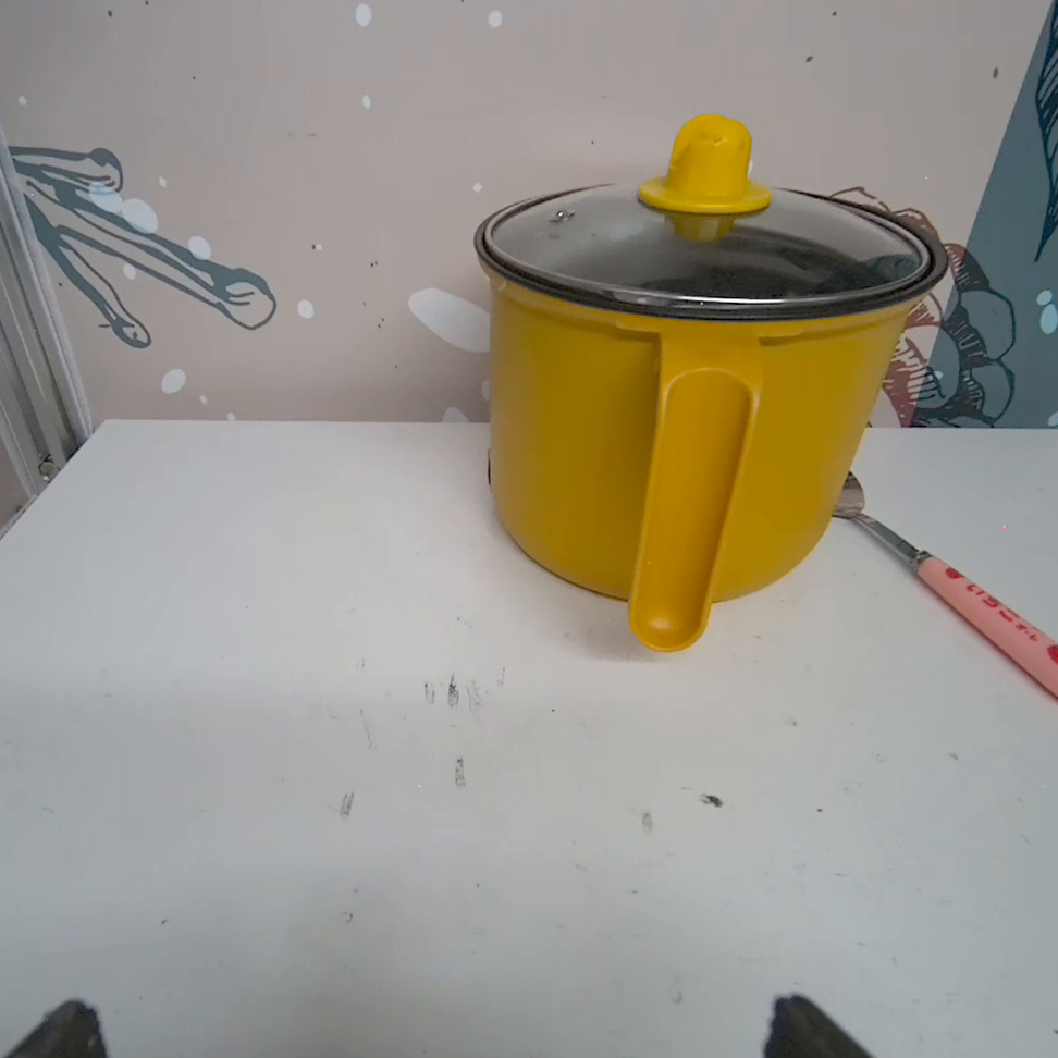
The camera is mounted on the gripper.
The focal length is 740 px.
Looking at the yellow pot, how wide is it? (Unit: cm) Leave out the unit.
15.8
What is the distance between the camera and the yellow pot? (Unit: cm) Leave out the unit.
22.8
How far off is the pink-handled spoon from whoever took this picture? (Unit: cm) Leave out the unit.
27.4
